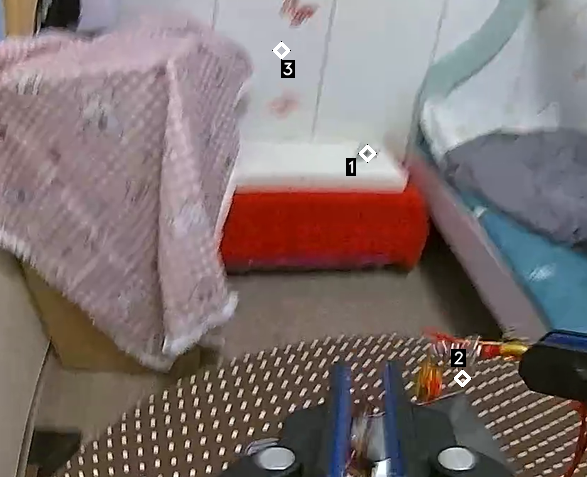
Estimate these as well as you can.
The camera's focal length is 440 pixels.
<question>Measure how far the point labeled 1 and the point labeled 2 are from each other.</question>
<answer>Estimated: 4.2 feet.</answer>
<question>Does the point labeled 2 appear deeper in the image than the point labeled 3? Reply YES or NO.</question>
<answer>NO.</answer>
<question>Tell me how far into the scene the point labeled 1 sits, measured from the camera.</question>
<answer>5.1 feet, roughly.</answer>
